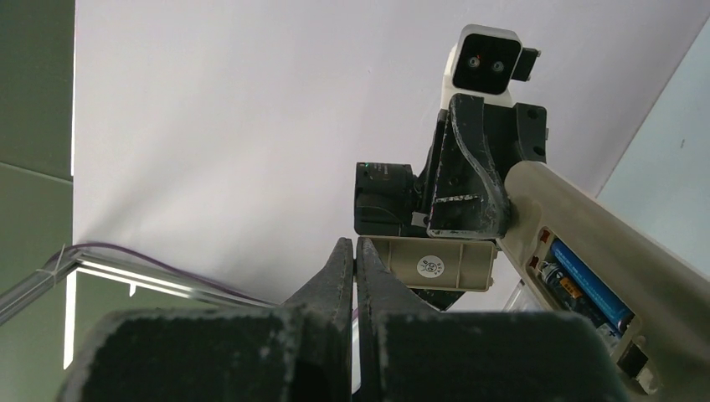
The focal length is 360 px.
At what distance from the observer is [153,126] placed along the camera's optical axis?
65.9 cm

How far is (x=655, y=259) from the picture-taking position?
105 millimetres

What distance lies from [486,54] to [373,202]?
0.15m

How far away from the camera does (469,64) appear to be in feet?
0.86

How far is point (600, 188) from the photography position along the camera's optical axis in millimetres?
636

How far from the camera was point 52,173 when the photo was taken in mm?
866

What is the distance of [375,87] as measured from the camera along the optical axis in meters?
0.62

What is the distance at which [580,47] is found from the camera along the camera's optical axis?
0.59 metres

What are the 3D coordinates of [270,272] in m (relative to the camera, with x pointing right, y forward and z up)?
(-0.188, 0.775, -0.151)

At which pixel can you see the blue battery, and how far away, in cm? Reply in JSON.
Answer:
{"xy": [591, 283], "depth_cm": 12.0}

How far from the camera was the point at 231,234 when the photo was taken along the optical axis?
742 millimetres

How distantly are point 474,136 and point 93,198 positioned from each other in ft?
2.57

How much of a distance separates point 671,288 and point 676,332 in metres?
0.01

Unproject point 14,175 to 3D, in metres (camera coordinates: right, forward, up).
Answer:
(-0.844, 0.876, 0.067)

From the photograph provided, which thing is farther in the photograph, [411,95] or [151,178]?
[151,178]

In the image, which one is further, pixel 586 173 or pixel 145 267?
pixel 145 267

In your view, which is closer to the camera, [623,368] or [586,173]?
[623,368]

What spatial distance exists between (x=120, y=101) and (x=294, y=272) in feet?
1.51
